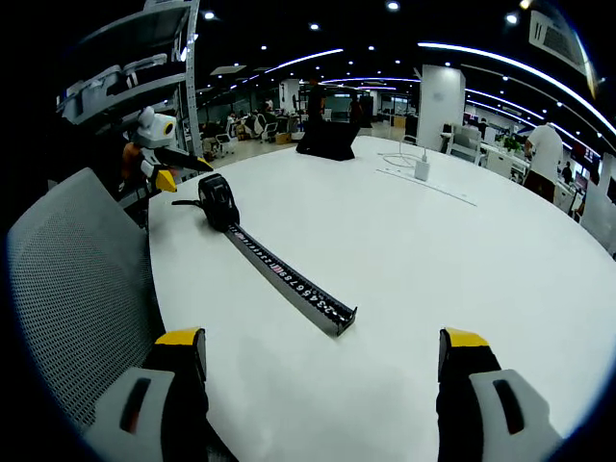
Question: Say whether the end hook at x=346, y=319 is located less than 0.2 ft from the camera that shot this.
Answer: No.

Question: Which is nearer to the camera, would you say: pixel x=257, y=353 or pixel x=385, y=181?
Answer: Pixel x=257, y=353.

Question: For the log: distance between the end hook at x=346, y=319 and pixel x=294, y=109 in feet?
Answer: 21.4 ft.

